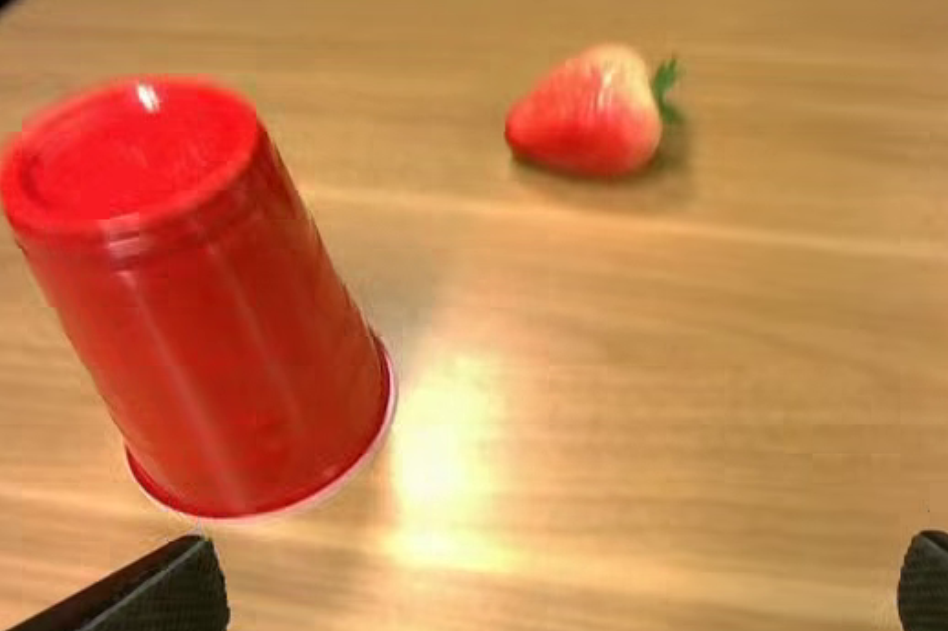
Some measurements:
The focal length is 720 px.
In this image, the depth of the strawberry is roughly 0.315 m.
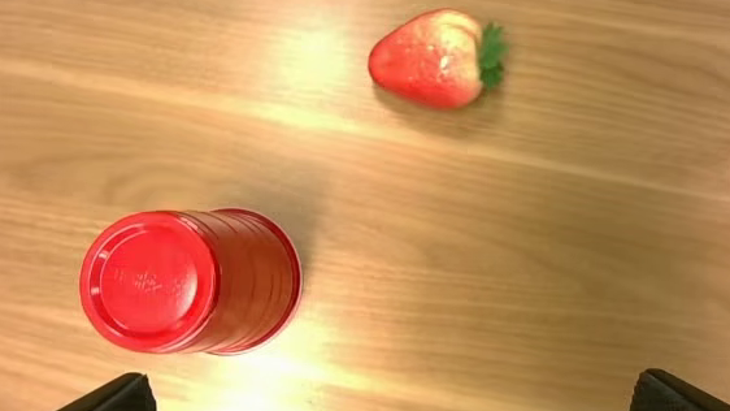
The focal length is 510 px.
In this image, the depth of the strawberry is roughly 0.298 m.
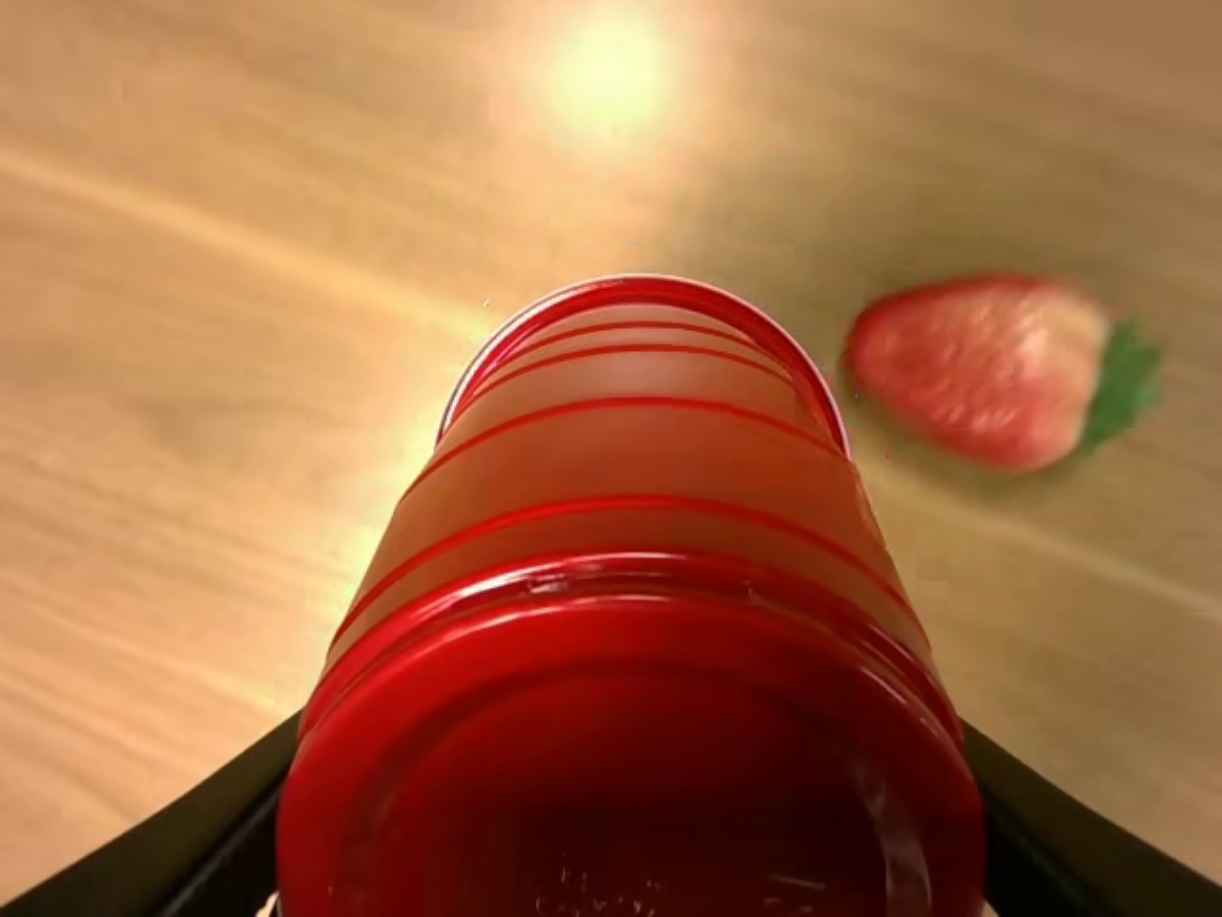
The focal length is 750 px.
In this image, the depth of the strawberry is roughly 0.218 m.
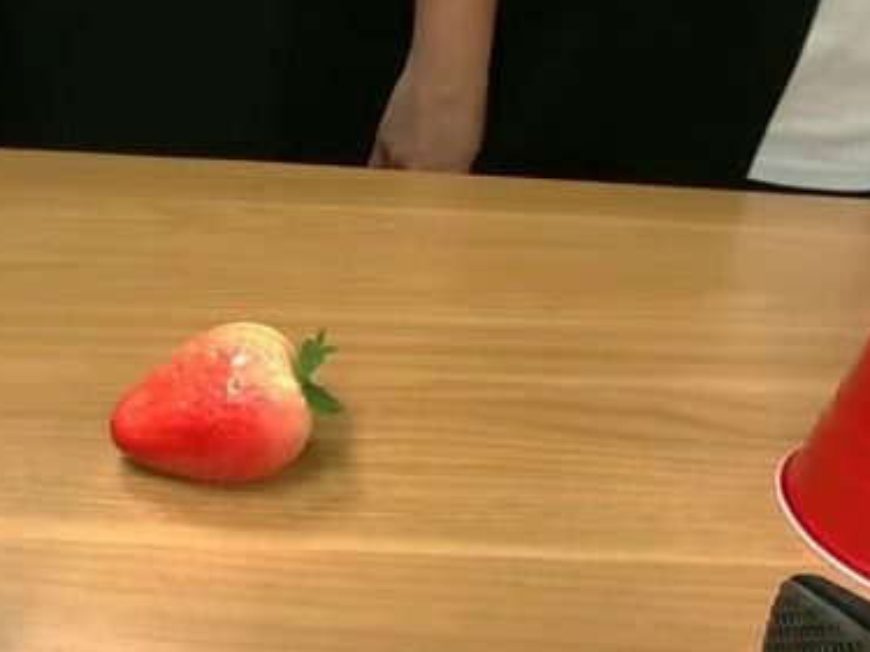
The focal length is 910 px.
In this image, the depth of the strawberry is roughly 0.314 m.
